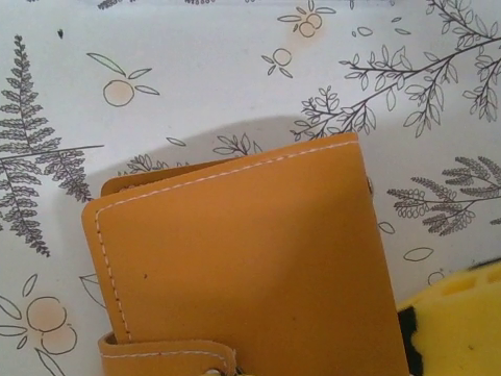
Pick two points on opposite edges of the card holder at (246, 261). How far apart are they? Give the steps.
Real span ≈ 7.3 cm
Edges: (108, 311), (384, 258)
Span in pixels = sqrt((384 - 108)^2 + (311 - 258)^2) = 281 px
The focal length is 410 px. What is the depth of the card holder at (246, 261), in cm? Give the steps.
Depth = focal length * real span / span in pixels = 410 * 7.3 / 281 = 10.7 cm
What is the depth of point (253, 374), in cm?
10.2
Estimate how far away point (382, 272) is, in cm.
10.8
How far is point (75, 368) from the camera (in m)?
0.115
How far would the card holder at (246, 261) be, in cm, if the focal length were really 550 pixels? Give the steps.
Depth = focal length * real span / span in pixels = 550 * 7.3 / 281 = 14.3 cm
